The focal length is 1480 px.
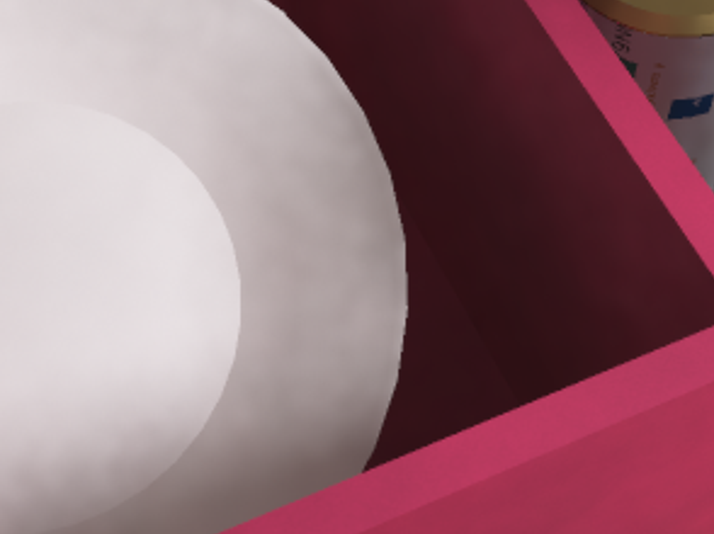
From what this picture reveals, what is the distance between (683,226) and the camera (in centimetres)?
32.5

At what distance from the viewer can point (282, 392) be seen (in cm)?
40.3

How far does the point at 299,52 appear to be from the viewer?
418 millimetres

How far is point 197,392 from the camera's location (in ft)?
1.35

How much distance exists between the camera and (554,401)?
0.30 meters

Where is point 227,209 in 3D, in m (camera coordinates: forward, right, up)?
(0.425, -0.037, 0.016)

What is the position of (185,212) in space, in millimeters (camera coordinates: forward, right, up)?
(426, -49, 16)

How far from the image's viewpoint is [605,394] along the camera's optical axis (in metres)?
0.30

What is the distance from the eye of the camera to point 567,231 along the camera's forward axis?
1.285ft

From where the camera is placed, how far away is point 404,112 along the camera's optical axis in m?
0.49

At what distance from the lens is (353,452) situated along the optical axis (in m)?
0.38
